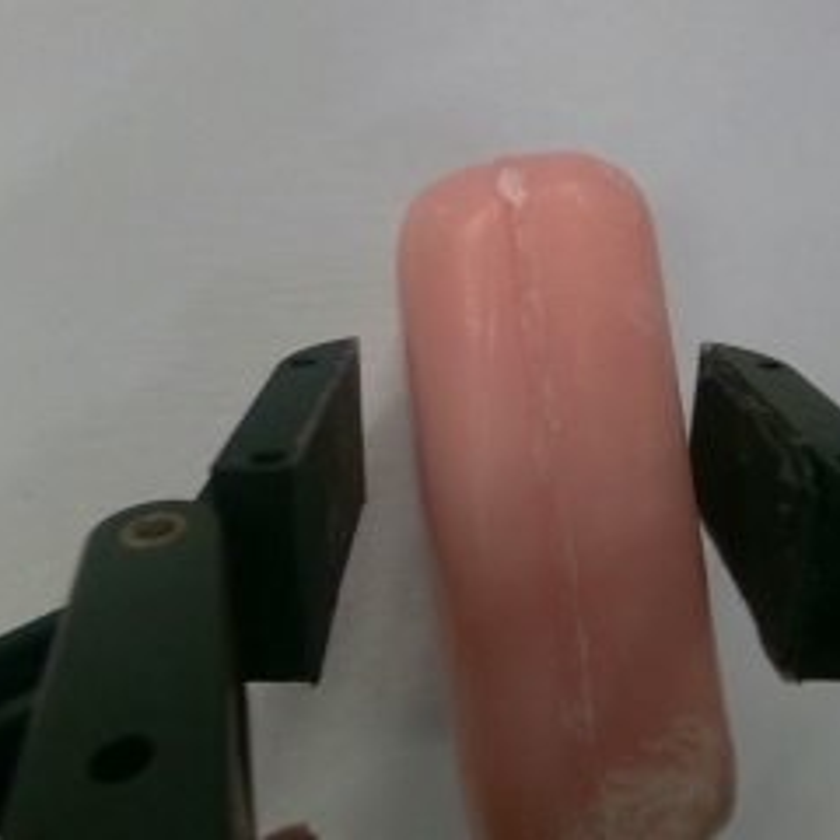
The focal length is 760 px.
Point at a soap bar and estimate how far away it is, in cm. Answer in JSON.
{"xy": [558, 498], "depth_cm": 7.7}
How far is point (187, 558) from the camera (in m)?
0.069
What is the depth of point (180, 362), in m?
0.128
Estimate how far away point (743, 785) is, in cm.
12.9
